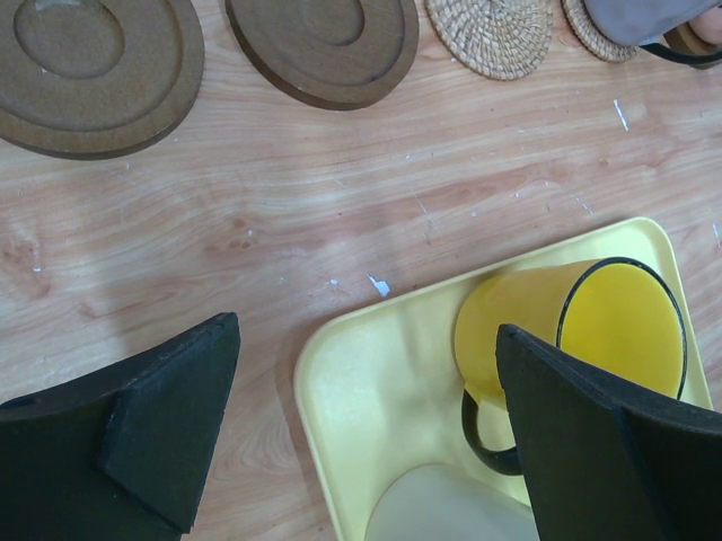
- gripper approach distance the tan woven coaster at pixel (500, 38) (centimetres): 23.1
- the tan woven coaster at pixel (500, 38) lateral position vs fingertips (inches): 3.3 right
